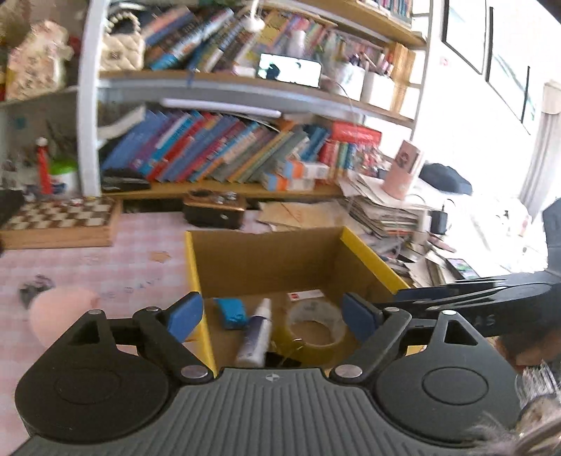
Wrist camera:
### Compare the tape roll at (311, 328) with point (290, 120): which one is closer to the camera? Reply in plain English.
The tape roll at (311, 328).

### Judge whether the chessboard at (59, 220) lies more than 90cm away from the camera. Reply YES or NO.
NO

### depth check: point (171, 240) vs point (330, 318), which is farther
Reply in plain English.
Point (171, 240) is more distant.

### Depth to point (179, 189), please. Round it. Reply in plain English.
Depth: 63cm.

### So how far away from us is point (88, 194) in this picture? Round it. Reply in plain English.
Maybe 50cm.

